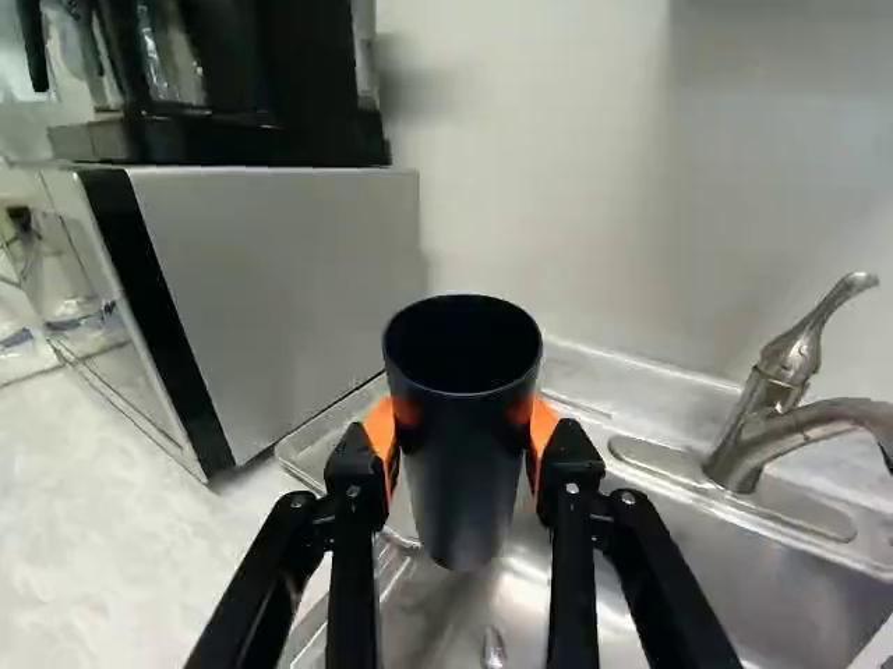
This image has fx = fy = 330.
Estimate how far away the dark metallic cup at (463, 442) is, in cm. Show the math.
Real size ≈ 14.5 cm
Opposite edges: (463, 294), (463, 569)
Size in the image = 569 - 294 = 275 px
Distance = focal length · real size / size in the image = 330 · 14.5 / 275 = 17.4 cm
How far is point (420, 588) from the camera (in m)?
0.365
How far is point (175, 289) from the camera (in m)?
0.266
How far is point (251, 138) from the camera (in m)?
0.314
